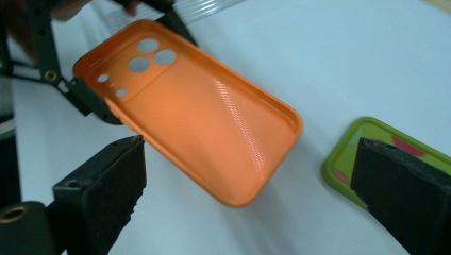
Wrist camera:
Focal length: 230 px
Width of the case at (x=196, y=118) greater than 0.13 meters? nope
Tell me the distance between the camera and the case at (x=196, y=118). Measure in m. 0.158 meters
